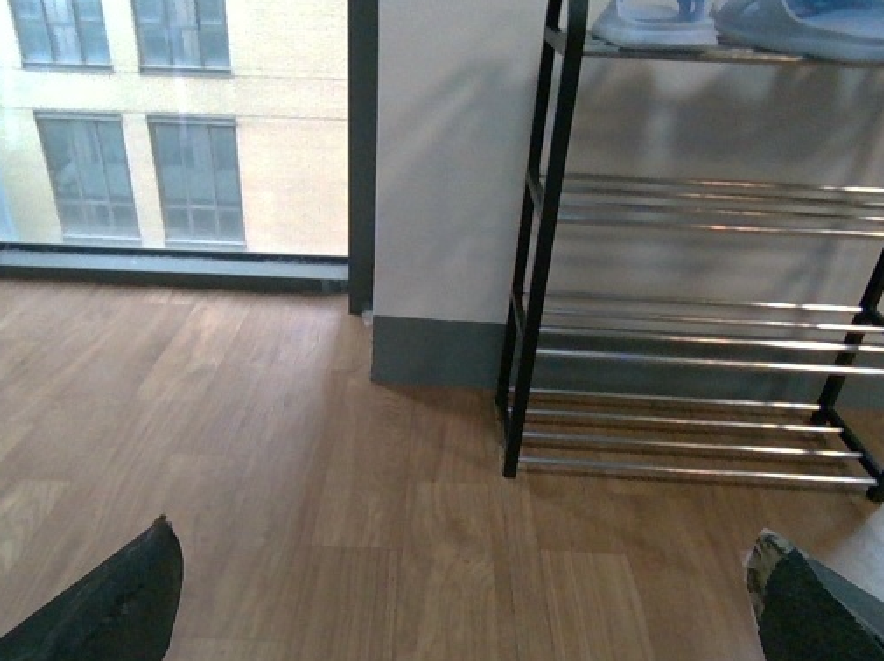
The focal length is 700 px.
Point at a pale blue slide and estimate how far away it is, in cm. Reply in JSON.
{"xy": [639, 23], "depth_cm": 65.5}
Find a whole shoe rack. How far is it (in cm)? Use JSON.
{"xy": [706, 434], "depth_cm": 99.3}
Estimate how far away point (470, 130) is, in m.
0.942
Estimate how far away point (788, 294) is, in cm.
101.6
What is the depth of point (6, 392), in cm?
110.8
